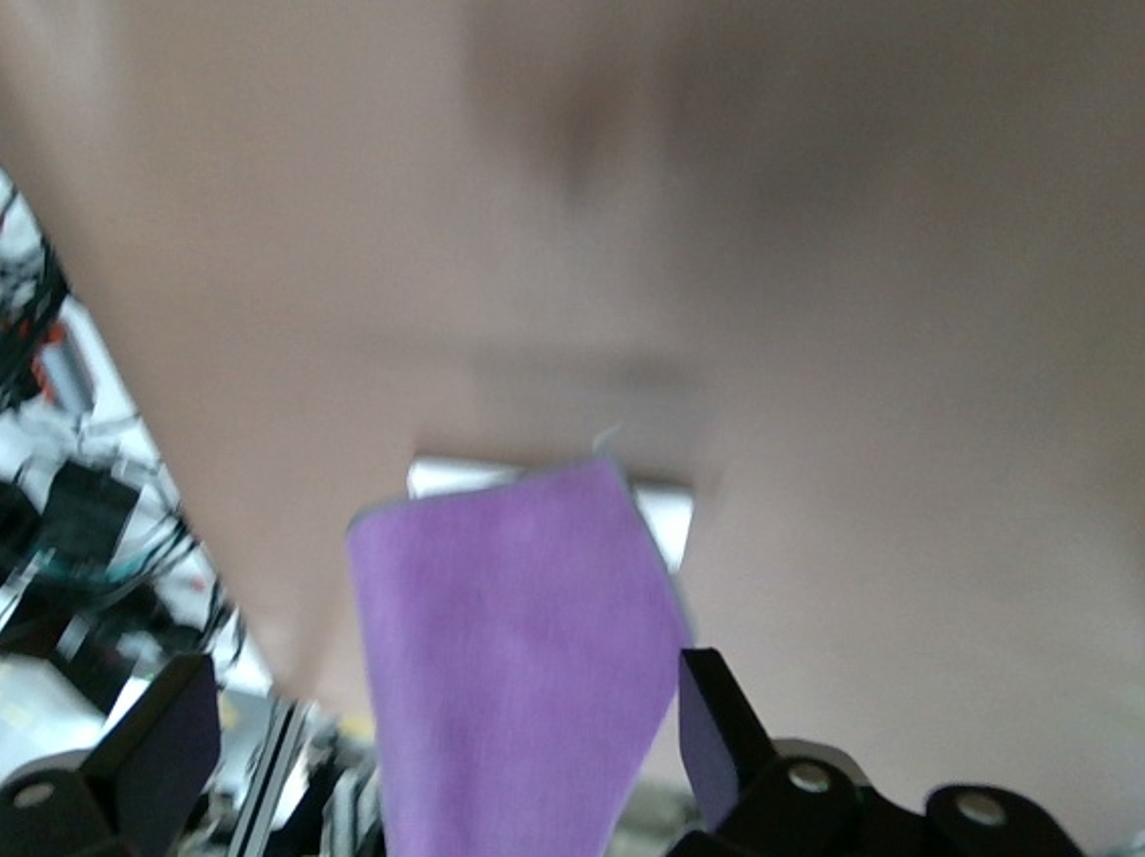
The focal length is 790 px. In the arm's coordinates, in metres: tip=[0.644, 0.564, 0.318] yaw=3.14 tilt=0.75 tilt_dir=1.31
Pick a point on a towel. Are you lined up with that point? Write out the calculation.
Towel: at (508, 665)
Going straight down, the gripper lands at: (618, 23)
Error right in the picture ~ 0.009 m, ignoring height (the point only appears left of the landing spot because of the viewpoint)
Error up in the picture ~ -0.038 m
Picture right, in the arm's axes = (cos(yaw), sin(yaw)) = (cos(3.14), sin(3.14)) = (-1.000, 0.002)
Picture up, in the arm's axes = (-sin(yaw), cos(yaw)) = (-0.002, -1.000)
Move = error right * picture right + error up * picture up = 0.009 * (-1.000, 0.002) + (-0.038) * (-0.002, -1.000) = (-0.009, 0.038) m
Goal = tip + move = (0.644, 0.564) + (-0.009, 0.038) = (0.635, 0.602) m
Length of the move = sqrt((-0.009)**2 + 0.038**2) = 0.039 m
Lined up (within 0.02 m)? 0.039 >= 0.02, so no
